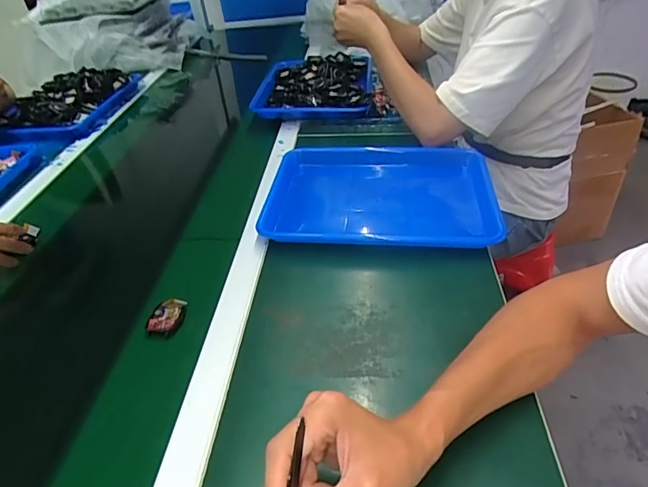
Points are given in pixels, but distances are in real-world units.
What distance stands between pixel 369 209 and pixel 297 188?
0.126 m

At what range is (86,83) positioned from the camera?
1049 millimetres

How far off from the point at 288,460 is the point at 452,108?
0.612 m

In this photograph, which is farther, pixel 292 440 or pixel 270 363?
pixel 270 363

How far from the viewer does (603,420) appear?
3.600ft

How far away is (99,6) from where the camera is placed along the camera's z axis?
3.949 ft

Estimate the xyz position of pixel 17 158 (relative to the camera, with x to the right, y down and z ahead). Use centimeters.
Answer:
(-59.4, -16.4, 85.5)

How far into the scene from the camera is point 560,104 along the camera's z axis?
79.8 centimetres

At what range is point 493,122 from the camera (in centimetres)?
76.1

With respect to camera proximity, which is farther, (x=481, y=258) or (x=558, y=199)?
(x=558, y=199)

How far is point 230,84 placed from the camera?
1568 mm

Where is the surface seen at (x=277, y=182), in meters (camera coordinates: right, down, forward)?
(-0.075, -0.098, 0.708)

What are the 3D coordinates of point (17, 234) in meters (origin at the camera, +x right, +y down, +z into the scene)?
(-0.435, -0.012, 0.625)

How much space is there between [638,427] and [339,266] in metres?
0.978

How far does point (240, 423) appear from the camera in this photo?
1.344ft

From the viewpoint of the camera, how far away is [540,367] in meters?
0.393

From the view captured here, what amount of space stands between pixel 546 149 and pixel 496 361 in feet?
2.087

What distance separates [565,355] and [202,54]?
1339 millimetres

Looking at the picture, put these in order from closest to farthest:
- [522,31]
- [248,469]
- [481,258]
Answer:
1. [248,469]
2. [481,258]
3. [522,31]

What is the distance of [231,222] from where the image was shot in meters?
1.308

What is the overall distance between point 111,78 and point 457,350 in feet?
3.412

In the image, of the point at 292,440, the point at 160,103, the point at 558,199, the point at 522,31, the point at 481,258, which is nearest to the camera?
the point at 292,440

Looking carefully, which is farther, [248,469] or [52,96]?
[52,96]
